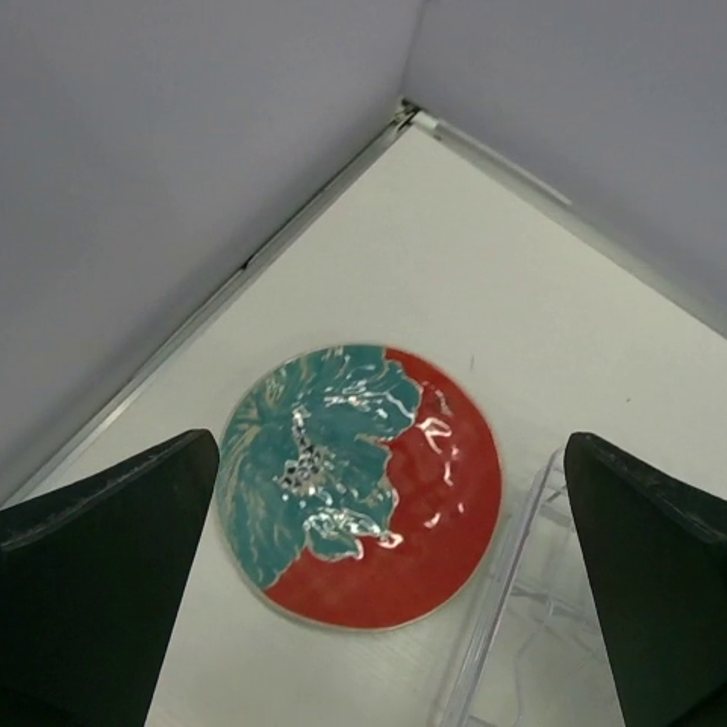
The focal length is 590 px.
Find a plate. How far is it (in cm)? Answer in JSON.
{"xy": [356, 492], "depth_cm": 44.4}
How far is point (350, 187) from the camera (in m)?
0.56
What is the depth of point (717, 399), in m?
0.55
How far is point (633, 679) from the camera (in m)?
0.10
